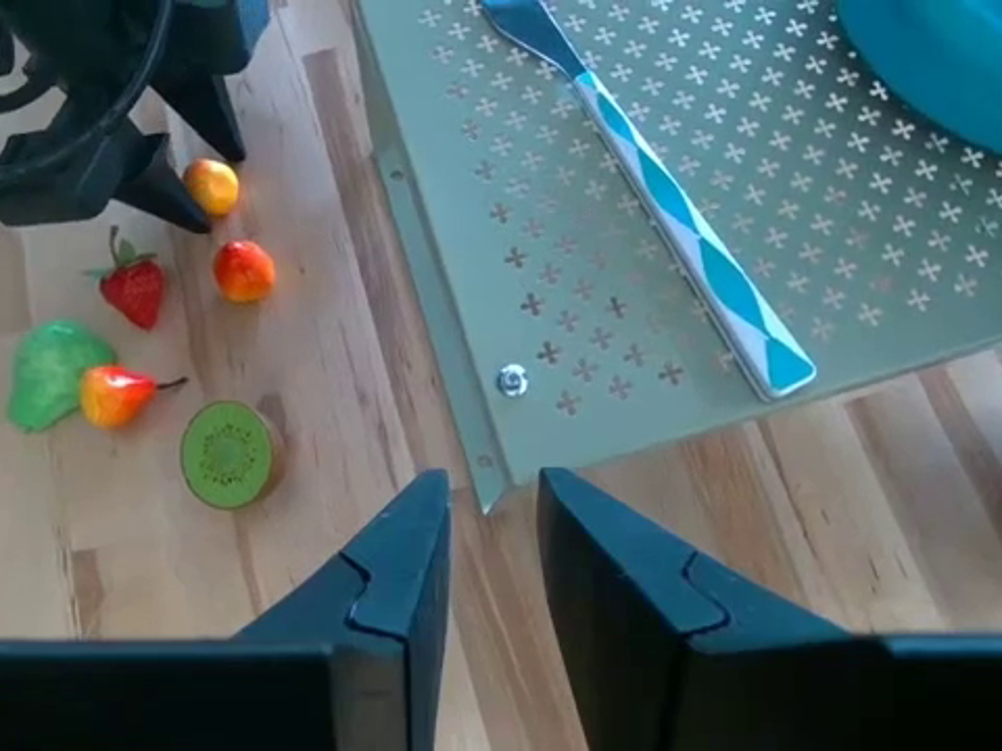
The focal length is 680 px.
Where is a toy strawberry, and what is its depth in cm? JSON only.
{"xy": [136, 280], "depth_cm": 34.5}
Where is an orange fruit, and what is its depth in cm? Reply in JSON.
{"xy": [209, 178], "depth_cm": 36.3}
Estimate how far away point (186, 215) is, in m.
0.357
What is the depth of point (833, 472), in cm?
33.9
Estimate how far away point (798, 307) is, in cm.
19.9
